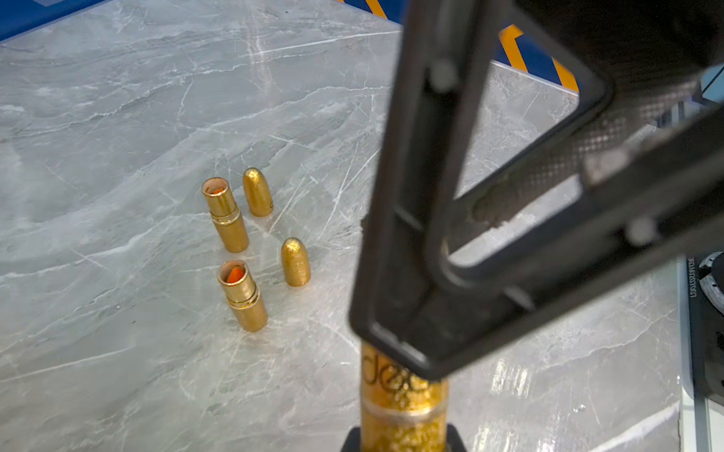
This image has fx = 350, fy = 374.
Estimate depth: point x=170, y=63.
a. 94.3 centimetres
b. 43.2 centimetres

b

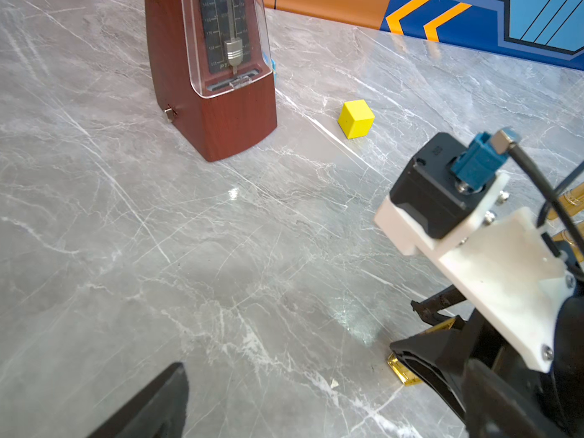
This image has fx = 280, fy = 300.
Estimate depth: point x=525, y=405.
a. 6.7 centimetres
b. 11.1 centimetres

a

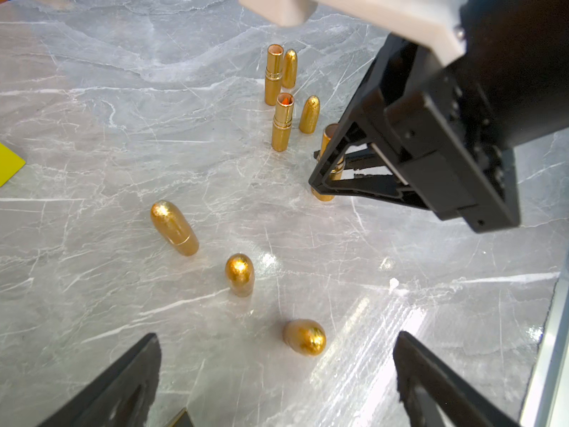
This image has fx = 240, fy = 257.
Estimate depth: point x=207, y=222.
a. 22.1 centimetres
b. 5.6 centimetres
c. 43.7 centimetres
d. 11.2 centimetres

a

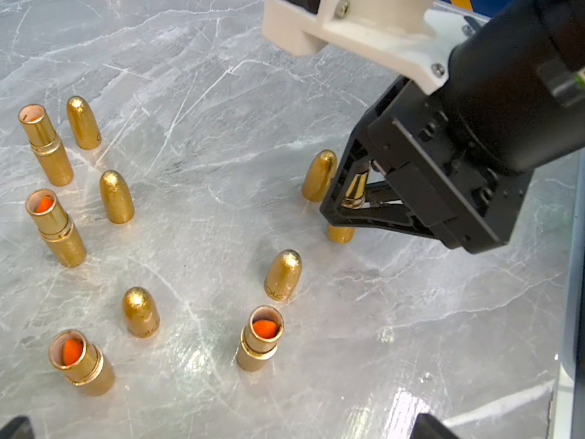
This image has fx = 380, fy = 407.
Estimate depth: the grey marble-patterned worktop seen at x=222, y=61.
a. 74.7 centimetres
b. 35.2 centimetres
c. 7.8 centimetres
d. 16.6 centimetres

b

